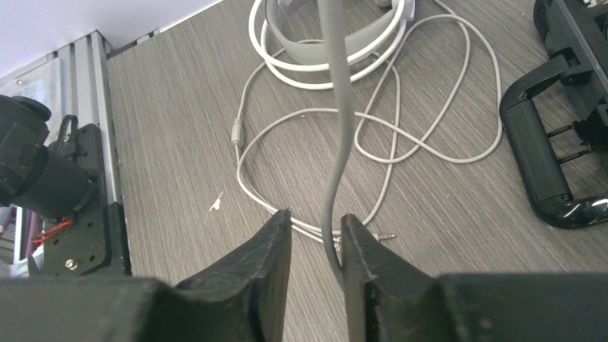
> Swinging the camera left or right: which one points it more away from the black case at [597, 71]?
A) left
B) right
A
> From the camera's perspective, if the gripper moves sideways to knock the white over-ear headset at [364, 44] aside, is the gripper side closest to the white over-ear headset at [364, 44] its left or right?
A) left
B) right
B
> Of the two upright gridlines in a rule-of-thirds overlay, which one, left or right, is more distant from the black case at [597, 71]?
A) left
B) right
A
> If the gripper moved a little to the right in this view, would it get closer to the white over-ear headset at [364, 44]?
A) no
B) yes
B
